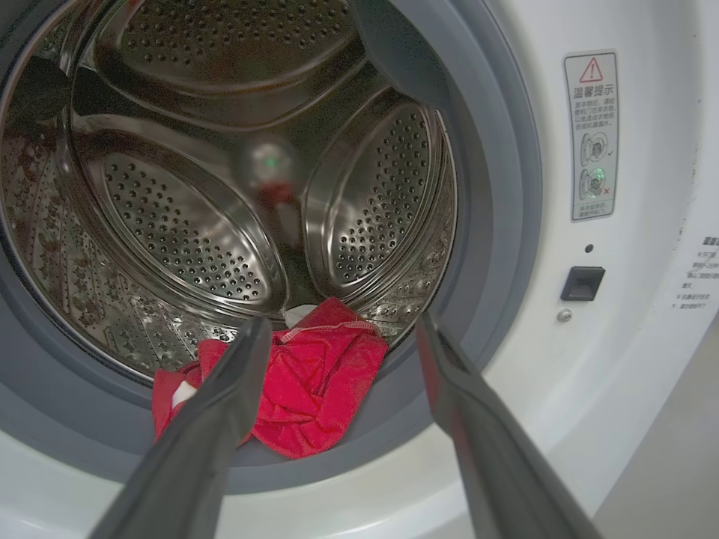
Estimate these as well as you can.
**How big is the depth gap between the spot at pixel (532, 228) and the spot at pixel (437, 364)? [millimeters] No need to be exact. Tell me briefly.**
Roughly 111 millimetres farther from the camera.

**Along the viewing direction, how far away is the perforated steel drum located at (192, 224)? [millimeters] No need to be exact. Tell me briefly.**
Roughly 537 millimetres.

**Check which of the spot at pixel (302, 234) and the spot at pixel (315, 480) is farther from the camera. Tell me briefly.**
The spot at pixel (302, 234), it's more distant.

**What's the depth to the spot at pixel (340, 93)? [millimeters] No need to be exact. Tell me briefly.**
It's roughly 489 millimetres from the lens.

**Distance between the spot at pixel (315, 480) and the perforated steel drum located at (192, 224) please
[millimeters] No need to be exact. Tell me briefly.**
approx 413 millimetres

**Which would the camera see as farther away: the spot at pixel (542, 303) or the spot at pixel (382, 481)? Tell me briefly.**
My answer is the spot at pixel (382, 481).

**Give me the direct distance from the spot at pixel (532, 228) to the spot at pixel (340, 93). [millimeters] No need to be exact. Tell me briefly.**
Looks like 378 millimetres.

